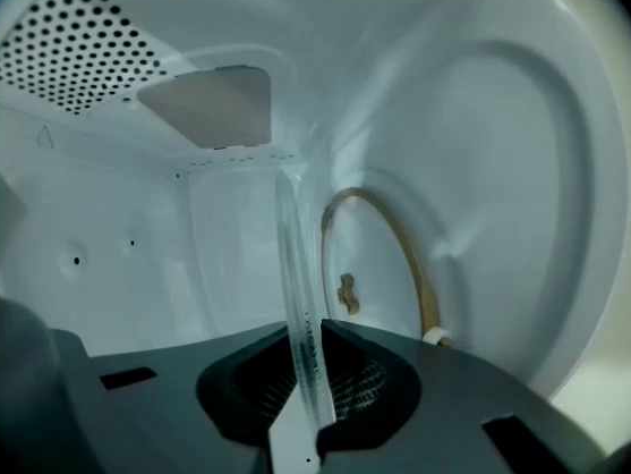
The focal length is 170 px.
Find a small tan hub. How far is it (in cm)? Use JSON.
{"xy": [346, 288], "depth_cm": 13.7}
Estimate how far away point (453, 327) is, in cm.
4.9
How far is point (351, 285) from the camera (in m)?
0.13
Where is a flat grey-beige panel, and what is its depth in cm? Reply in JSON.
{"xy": [211, 104], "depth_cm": 8.0}
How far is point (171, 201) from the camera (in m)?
0.18
